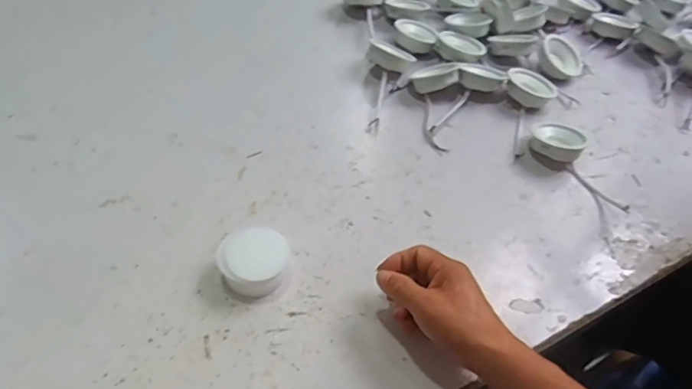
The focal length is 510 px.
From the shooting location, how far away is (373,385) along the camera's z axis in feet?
1.460

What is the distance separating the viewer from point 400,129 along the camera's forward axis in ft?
2.166

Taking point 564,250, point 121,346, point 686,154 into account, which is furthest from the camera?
point 686,154

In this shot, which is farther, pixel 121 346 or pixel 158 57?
pixel 158 57

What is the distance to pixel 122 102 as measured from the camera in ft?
2.134

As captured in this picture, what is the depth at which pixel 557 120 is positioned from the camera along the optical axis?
0.678m

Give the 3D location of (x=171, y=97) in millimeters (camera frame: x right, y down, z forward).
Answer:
(-228, -127, 663)

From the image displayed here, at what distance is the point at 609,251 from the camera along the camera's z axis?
21.78 inches

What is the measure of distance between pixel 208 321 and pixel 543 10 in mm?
672

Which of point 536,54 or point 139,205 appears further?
point 536,54

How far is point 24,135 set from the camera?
0.599 m

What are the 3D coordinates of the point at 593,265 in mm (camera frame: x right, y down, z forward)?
(264, 75, 539)

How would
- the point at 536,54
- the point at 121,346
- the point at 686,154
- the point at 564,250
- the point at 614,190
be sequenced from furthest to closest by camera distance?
the point at 536,54
the point at 686,154
the point at 614,190
the point at 564,250
the point at 121,346

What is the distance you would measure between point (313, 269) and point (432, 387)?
159mm

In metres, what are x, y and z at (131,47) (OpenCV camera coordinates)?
(-0.305, -0.208, 0.720)

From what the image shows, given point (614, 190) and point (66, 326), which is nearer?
point (66, 326)

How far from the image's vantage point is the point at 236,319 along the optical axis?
1.546 feet

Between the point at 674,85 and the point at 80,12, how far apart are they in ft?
2.947

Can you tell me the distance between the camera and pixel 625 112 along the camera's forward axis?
0.714 metres

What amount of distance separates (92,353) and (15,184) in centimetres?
23.0

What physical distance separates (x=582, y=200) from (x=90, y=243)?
0.544 m

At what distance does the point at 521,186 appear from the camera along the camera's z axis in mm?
606

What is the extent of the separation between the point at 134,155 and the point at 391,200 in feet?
1.005
